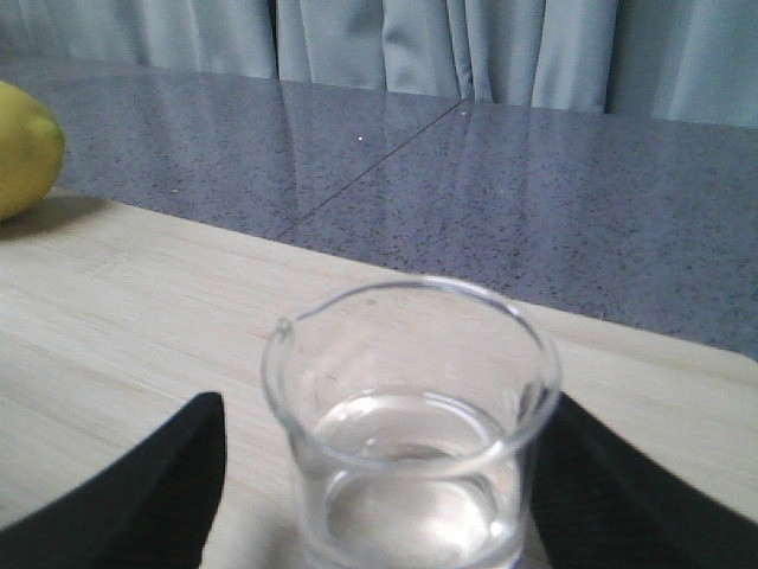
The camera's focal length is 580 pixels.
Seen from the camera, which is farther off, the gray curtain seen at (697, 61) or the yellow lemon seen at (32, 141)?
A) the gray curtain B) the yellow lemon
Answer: A
